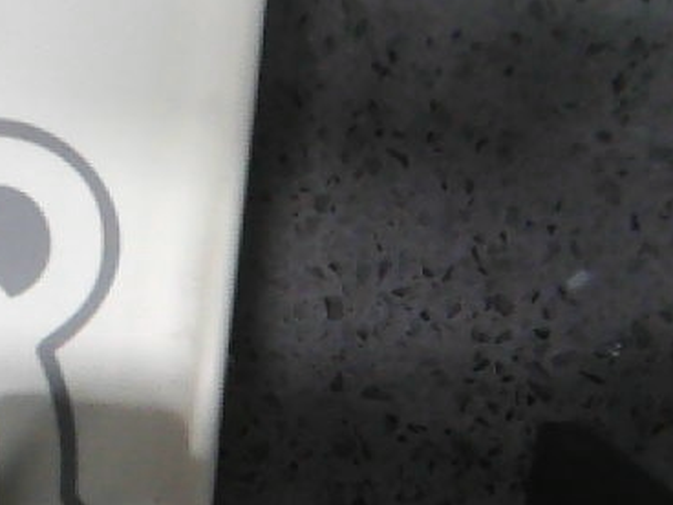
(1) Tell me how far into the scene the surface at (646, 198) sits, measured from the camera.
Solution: Around 0.134 meters.
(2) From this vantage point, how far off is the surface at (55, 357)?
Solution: It's 0.124 meters away.
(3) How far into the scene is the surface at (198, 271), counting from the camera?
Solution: Estimated at 0.125 meters.
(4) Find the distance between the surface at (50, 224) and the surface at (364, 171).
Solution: Around 0.045 meters.
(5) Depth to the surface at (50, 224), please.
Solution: It's 0.125 meters away.
